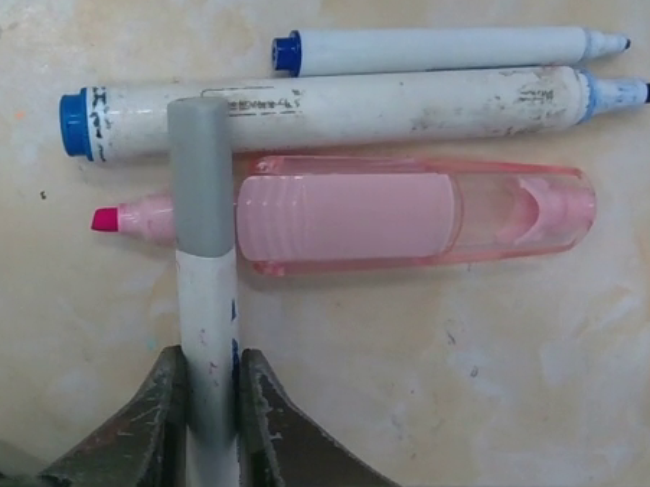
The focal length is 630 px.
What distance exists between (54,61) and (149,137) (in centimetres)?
2.9

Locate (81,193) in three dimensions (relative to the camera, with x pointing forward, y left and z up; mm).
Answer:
(135, 55, 11)

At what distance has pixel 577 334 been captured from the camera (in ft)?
0.575

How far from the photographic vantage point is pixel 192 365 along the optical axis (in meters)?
0.128

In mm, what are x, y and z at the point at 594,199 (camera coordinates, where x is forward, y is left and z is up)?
(168, -67, 11)

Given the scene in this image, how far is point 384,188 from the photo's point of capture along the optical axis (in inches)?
5.52

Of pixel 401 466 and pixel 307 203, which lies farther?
pixel 401 466

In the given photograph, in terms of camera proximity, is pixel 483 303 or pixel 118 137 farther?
pixel 483 303

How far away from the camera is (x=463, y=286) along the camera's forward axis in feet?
0.538

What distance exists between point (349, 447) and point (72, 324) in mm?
78

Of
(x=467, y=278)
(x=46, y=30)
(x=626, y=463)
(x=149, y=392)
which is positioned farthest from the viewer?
(x=626, y=463)

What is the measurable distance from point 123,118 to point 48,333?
54mm

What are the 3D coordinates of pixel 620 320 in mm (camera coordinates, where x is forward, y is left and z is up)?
(178, -78, -21)

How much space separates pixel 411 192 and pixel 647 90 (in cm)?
6.3

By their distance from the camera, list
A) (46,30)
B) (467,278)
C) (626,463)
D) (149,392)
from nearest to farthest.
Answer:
(149,392)
(46,30)
(467,278)
(626,463)

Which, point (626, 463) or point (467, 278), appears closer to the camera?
point (467, 278)

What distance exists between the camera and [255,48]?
14.1cm

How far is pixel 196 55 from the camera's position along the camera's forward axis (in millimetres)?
138

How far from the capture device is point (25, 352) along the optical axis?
137mm

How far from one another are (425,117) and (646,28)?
66 millimetres

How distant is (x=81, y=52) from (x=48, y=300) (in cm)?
5.6

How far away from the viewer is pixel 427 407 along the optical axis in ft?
0.548

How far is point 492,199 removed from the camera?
150 millimetres
